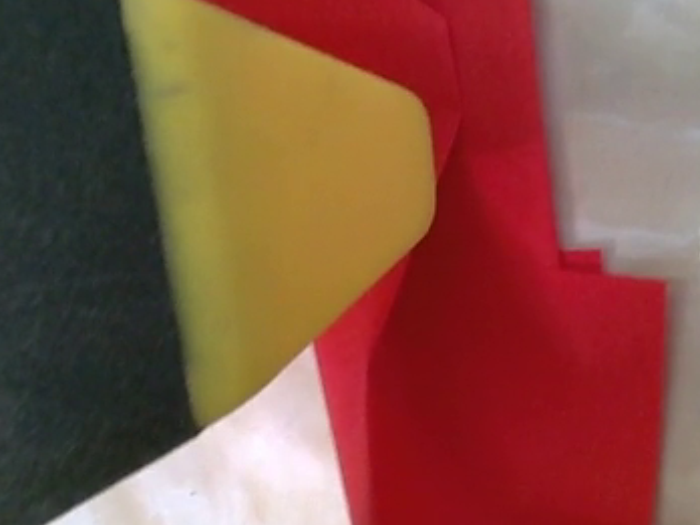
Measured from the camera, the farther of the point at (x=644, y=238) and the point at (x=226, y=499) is the point at (x=226, y=499).
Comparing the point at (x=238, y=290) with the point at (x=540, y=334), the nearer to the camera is the point at (x=238, y=290).
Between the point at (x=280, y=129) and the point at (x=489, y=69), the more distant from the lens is the point at (x=489, y=69).
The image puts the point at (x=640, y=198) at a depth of ten centimetres.
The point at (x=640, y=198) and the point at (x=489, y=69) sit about three centimetres from each other.
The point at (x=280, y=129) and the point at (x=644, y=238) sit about five centimetres from each other.
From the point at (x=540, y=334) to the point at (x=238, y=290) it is five centimetres.
